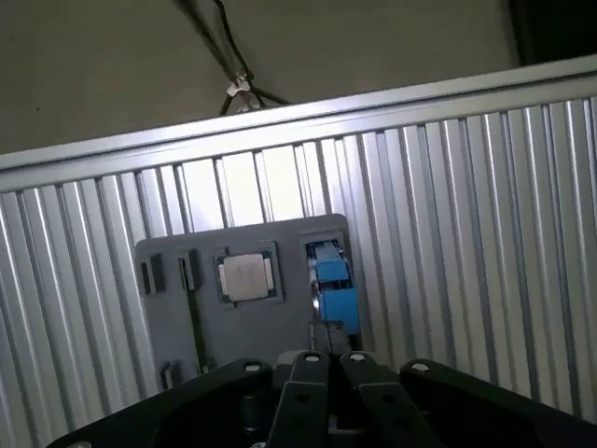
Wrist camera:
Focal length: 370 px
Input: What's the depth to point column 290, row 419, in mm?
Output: 78
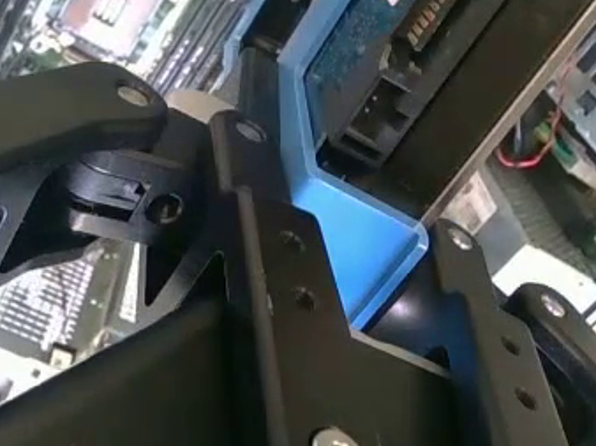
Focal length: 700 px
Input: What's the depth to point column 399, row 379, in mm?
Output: 90
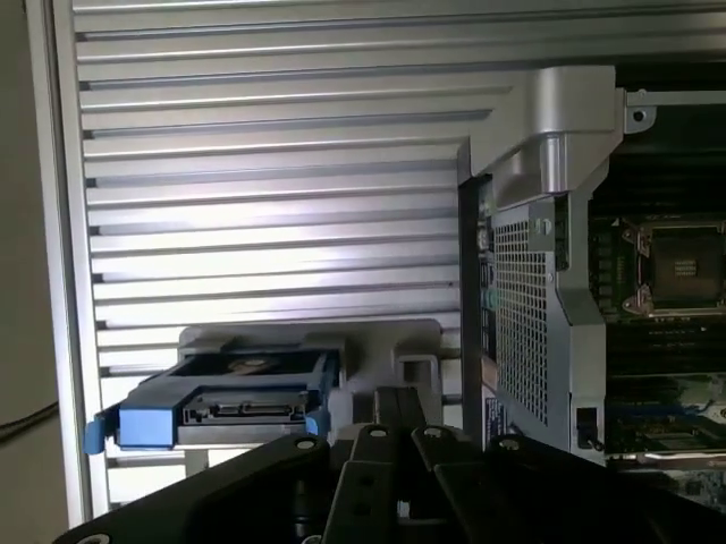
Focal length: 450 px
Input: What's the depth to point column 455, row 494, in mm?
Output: 83
